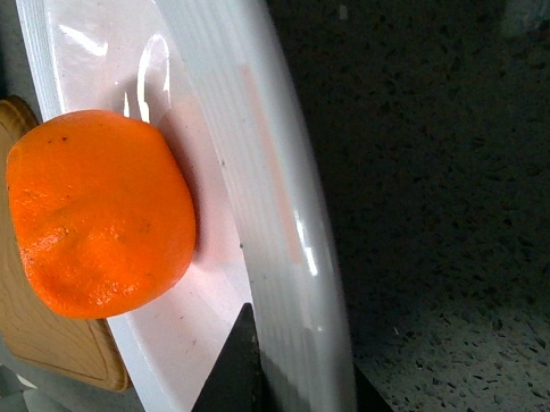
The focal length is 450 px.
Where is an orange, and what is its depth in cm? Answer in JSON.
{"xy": [101, 227], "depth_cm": 14.1}
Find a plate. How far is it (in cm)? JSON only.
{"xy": [283, 220], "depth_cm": 6.1}
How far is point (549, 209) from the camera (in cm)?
10.2
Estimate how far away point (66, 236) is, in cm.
13.9
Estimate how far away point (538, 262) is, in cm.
10.7
